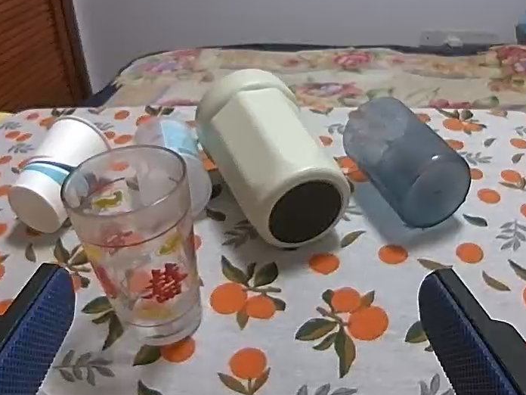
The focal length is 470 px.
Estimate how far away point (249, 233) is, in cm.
34.1
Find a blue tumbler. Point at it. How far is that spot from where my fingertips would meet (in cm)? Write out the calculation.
Where the fingertips would meet: at (249, 269), depth: about 12.9 cm
Blue tumbler: at (416, 173), depth: about 30.0 cm
Forward = object depth - fingertip depth = 30.0 - 12.9 = 17.1 cm
Right of the fingertips: about 11.5 cm
Down from the fingertips: about -1.4 cm
Straight-line distance = sqrt(forward^2 + right^2 + down^2) = sqrt(17.1^2 + 11.5^2 + (-1.4)^2) = 20.7 cm
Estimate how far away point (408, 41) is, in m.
2.193
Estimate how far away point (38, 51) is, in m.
1.240
